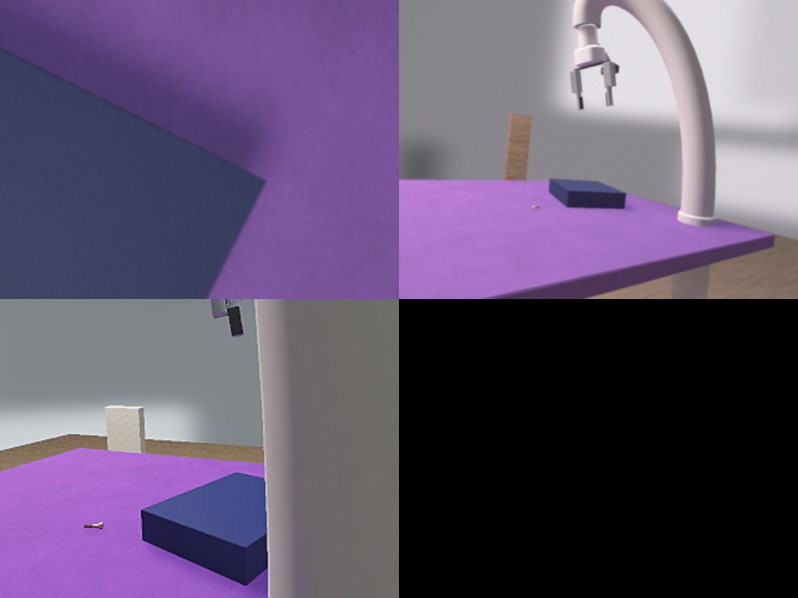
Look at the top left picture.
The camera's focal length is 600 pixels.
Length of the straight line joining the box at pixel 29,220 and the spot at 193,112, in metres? 0.127
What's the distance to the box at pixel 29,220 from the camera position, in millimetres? 317
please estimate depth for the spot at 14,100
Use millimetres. 312
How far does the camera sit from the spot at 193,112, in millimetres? 385
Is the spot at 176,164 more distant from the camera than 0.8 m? no
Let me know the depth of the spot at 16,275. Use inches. 12.4
